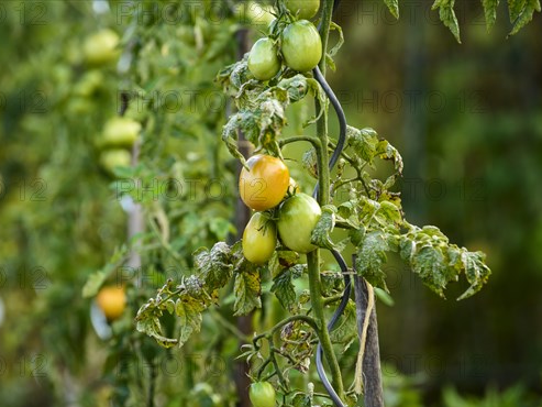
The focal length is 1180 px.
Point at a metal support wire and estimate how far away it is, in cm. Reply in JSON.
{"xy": [329, 329], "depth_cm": 128.6}
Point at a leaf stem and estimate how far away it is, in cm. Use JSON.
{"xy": [284, 323], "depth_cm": 124.7}
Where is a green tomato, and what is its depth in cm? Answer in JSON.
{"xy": [298, 222], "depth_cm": 118.5}
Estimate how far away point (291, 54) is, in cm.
117.7
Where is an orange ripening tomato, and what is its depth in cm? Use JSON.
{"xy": [264, 182], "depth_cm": 118.9}
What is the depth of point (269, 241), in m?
1.211
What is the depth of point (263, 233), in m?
1.208
